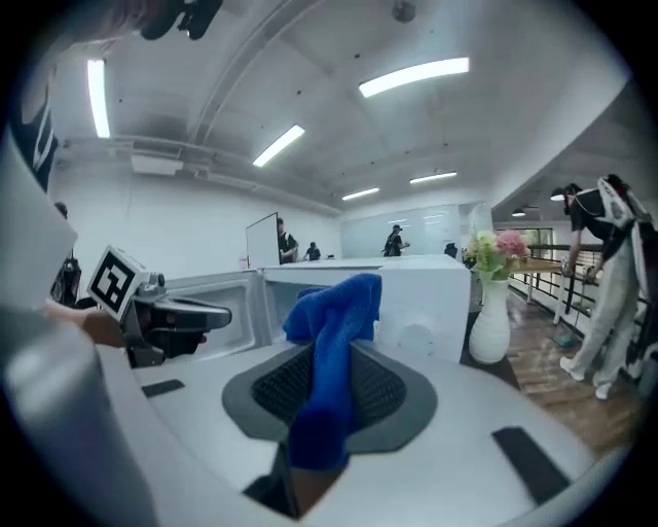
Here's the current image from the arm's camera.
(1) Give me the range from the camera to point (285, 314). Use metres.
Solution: About 0.45 metres.
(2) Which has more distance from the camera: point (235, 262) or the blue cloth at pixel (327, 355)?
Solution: Point (235, 262).
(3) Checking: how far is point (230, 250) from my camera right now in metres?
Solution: About 3.12 metres.
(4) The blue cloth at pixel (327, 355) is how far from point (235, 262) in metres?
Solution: About 3.79 metres.
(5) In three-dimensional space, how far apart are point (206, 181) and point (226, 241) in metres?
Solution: About 1.44 metres.
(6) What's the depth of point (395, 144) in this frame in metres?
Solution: About 3.10 metres.
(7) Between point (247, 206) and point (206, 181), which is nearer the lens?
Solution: Point (206, 181).
